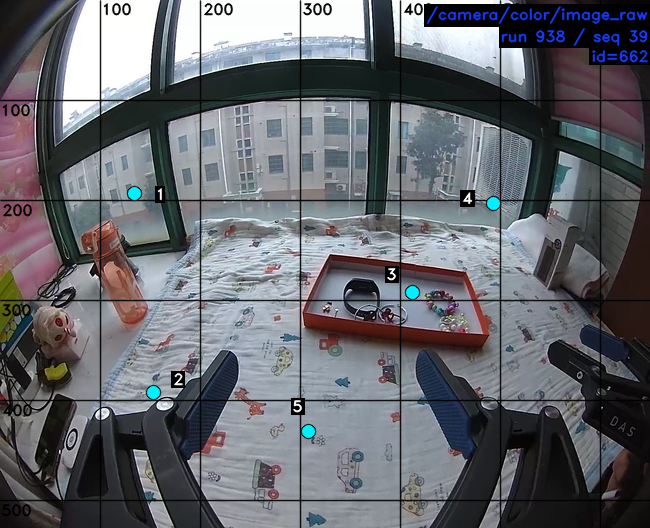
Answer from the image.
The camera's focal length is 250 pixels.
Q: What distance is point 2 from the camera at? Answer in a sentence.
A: From the lens, point 2 is about 275mm away.
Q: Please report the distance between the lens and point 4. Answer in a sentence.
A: The distance between the lens and point 4 is 699mm.
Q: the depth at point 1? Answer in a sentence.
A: Along the camera's viewing axis, point 1 is 595mm out.
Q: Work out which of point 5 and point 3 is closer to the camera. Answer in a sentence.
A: Between point 5 and point 3, the lens is nearest to point 5.
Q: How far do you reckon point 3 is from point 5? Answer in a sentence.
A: The Euclidean distance from point 3 to point 5 measures 327mm.
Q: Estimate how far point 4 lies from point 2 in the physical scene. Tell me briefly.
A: Straight-line distance, point 2 to point 4: 1037mm.
